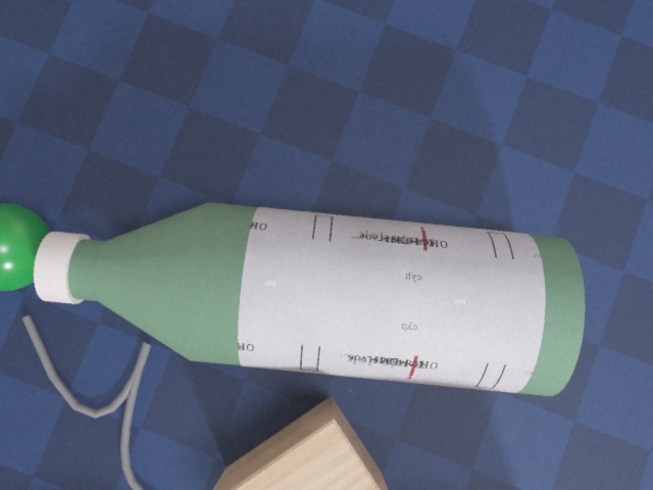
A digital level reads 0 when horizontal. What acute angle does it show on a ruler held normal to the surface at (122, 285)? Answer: approximately 60°
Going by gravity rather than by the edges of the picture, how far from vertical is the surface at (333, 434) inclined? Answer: approximately 89°
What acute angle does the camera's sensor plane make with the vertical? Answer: approximately 84°
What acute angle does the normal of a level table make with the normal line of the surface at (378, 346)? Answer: approximately 33°
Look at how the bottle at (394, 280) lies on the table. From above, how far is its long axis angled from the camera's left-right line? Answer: approximately 6°
